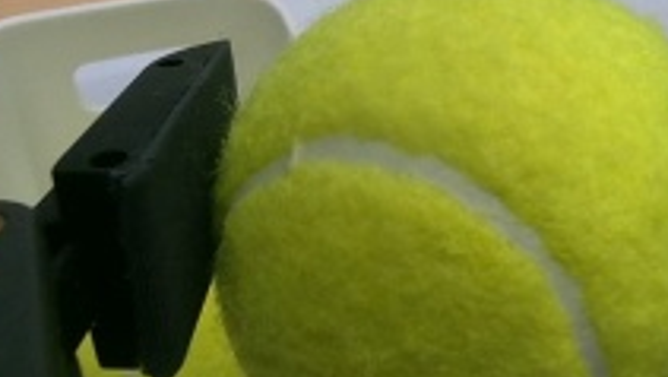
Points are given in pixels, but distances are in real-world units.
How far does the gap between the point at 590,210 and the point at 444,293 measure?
17 millimetres

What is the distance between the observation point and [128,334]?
0.278 feet

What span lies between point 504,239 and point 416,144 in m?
0.013

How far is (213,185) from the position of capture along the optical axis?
0.318 feet

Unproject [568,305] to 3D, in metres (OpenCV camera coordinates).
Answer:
(0.023, 0.012, 0.067)

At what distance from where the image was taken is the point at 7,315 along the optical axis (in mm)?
66

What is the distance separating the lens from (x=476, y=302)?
68 mm

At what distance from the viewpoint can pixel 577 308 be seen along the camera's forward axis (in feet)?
0.219

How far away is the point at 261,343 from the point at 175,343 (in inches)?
0.44

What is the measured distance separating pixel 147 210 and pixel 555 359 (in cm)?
4.6

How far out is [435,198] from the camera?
68 mm

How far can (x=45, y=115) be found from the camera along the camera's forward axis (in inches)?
9.79

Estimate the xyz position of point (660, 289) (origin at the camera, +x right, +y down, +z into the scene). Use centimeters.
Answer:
(3.4, 1.0, 6.8)

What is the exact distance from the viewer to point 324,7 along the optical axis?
1.238ft

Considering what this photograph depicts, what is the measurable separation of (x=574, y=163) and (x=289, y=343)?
38 mm

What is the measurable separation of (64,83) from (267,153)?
7.29 inches

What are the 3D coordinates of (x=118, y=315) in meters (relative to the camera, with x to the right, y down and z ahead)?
(-0.024, 0.014, 0.084)

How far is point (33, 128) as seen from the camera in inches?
9.79
